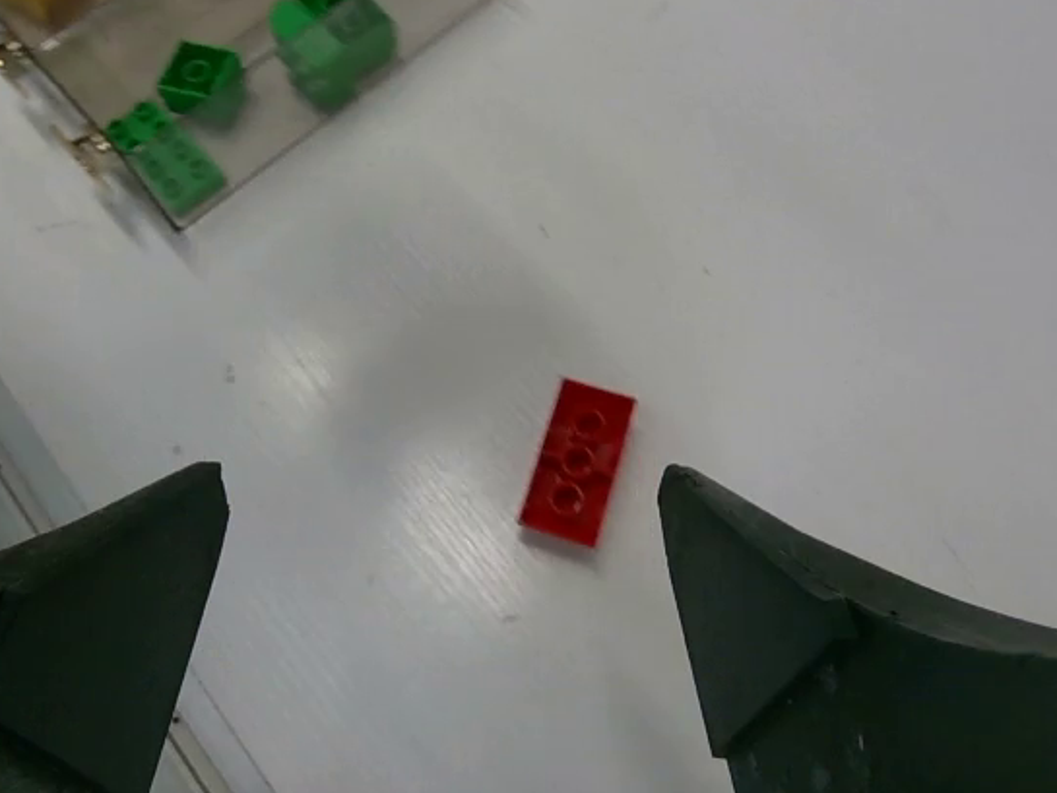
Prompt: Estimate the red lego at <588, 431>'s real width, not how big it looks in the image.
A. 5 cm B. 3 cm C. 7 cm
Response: B. 3 cm

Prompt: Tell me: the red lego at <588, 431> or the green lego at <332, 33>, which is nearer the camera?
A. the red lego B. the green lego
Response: A. the red lego

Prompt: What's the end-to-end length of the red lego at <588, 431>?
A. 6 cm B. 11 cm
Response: A. 6 cm

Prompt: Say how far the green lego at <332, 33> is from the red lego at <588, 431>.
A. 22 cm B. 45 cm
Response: A. 22 cm

